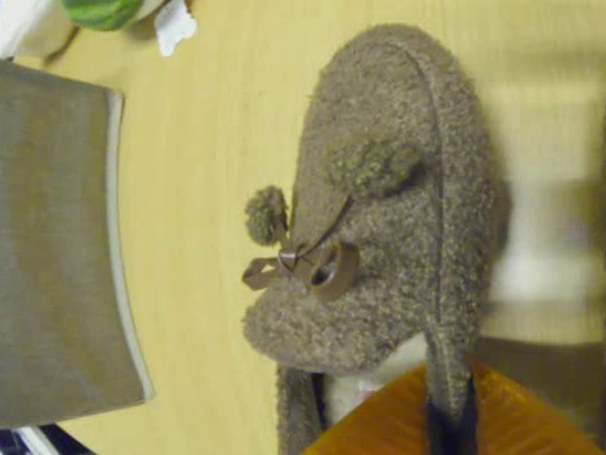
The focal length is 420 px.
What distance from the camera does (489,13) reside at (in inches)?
6.53

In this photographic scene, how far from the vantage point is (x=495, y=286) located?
15.9 cm

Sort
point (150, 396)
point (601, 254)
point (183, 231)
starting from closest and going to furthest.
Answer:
point (601, 254), point (183, 231), point (150, 396)

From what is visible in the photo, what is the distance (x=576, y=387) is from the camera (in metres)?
0.138

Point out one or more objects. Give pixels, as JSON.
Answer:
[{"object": "grey fabric storage box", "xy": [28, 230]}]

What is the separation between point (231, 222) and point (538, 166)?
165mm

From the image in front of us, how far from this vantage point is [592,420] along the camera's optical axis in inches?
5.20

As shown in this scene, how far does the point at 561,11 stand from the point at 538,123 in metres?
0.071

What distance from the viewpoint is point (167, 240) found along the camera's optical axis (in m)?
0.272

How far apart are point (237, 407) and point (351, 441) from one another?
0.169 metres

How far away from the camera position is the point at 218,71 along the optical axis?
0.851ft

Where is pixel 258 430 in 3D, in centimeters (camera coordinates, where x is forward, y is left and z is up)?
(23.5, 4.1, -14.3)

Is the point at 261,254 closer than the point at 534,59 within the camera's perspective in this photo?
No

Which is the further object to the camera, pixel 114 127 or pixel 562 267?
pixel 114 127

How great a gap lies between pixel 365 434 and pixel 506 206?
0.118 m

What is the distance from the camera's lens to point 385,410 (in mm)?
112

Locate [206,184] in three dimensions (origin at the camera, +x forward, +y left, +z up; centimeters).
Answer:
(25.2, 6.0, 2.7)

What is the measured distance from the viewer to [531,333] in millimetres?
150
